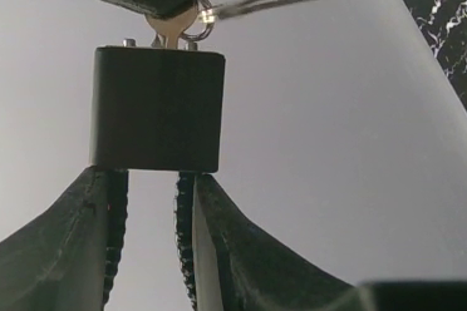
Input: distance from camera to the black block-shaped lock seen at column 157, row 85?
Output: 13.5 centimetres
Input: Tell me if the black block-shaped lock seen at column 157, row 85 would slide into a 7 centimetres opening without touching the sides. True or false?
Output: True
